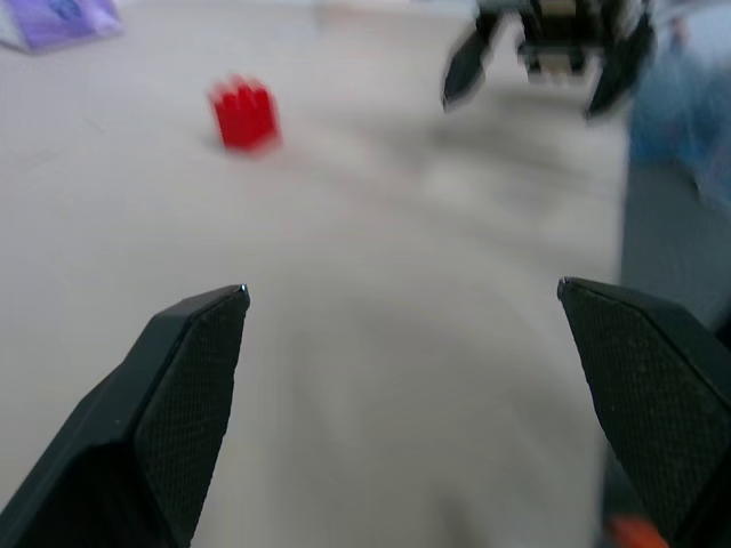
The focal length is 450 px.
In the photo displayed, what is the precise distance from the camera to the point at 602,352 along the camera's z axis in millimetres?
84

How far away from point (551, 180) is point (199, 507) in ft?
0.895

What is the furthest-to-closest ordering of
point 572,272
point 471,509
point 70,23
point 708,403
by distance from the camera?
point 70,23 → point 572,272 → point 471,509 → point 708,403

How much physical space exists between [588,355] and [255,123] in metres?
0.283

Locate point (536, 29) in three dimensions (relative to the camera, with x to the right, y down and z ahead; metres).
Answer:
(0.110, -0.161, 0.292)

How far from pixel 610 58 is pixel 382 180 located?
152mm

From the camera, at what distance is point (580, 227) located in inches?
9.81

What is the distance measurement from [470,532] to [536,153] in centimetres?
25.0

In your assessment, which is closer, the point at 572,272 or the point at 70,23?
the point at 572,272

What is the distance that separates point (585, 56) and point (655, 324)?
281 mm

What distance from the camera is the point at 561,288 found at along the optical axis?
0.101m

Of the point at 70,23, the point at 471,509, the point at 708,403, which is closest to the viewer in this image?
the point at 708,403

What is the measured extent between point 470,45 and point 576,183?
119mm

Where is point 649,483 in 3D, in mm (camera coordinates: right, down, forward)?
(44, 33, 70)

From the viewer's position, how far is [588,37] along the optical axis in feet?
0.903

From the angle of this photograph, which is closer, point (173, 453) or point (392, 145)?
point (173, 453)

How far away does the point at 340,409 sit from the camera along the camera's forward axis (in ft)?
0.527

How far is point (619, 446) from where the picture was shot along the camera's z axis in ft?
0.258

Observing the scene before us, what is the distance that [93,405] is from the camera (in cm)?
6.0

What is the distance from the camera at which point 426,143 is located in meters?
0.322

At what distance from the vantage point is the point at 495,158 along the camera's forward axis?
0.305 m

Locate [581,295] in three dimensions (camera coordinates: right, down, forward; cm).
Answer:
(4.3, 0.4, 9.1)
